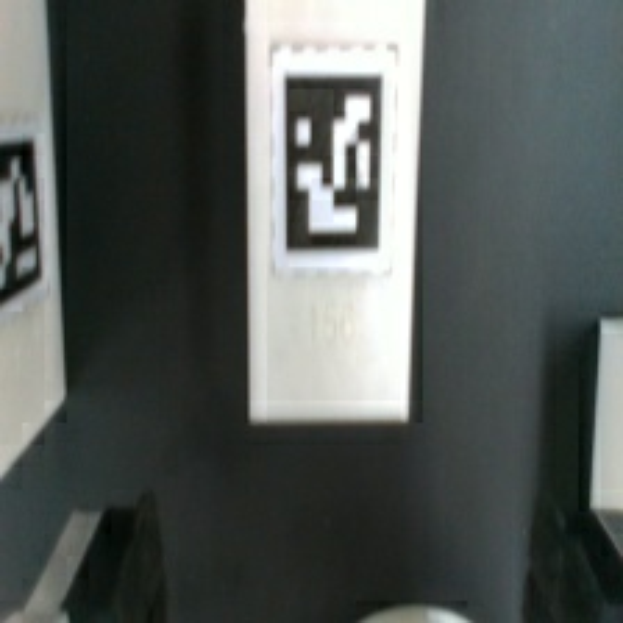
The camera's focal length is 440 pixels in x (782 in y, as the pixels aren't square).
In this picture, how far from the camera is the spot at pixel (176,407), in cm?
It's roughly 13.1 cm from the lens.
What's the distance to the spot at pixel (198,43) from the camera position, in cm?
Approximately 11.8 cm.
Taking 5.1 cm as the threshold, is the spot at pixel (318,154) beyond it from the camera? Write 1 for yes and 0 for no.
1
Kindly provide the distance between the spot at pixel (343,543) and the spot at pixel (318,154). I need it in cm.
7.8 cm or so.
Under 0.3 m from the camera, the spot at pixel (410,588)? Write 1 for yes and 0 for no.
1
